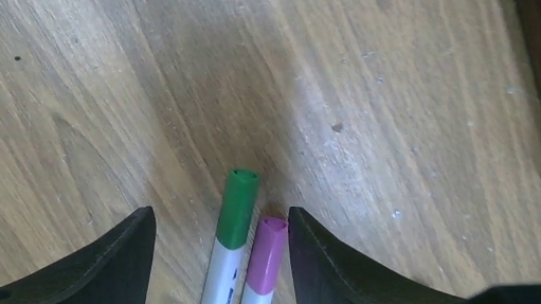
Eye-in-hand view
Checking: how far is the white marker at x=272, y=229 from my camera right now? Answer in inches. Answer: around 6.6 inches
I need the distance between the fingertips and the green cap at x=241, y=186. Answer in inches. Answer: around 0.7 inches
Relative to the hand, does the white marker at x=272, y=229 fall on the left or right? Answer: right
